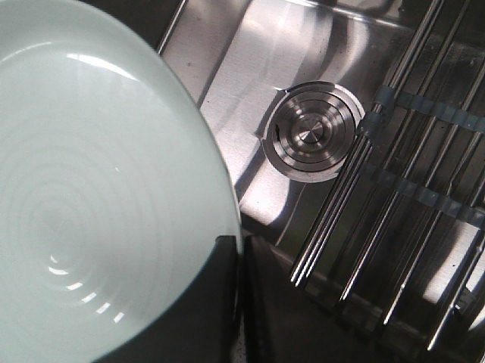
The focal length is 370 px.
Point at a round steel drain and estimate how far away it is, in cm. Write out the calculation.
Pixel: (311, 128)
Edge pixels: (289, 177), (332, 83)
Size in pixels = √((332 - 289)² + (177 - 83)²) = 103 px
Real size ≈ 13.9 cm
Depth = focal length × real size / size in pixels = 370 × 13.9 / 103 = 49.9 cm
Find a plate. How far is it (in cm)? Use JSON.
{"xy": [118, 202], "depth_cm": 14.3}
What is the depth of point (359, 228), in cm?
41.6
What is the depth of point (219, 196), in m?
0.132
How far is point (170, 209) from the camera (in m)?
0.138
